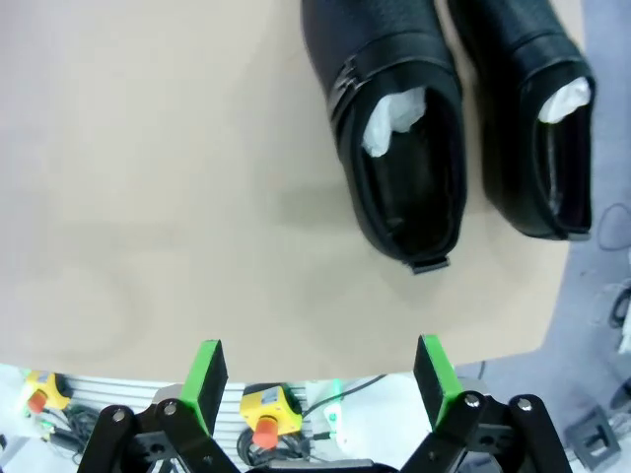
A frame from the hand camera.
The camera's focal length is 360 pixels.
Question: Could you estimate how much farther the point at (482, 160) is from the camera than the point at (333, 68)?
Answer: Roughly 3 inches

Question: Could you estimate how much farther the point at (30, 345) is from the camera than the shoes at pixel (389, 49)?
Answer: Roughly 8 inches

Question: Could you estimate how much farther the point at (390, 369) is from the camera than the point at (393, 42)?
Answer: Roughly 8 inches

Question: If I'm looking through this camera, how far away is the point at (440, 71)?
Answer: Roughly 6 inches

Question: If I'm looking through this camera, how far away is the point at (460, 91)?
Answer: Roughly 7 inches

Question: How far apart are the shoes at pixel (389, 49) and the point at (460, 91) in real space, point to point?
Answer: Roughly 2 inches

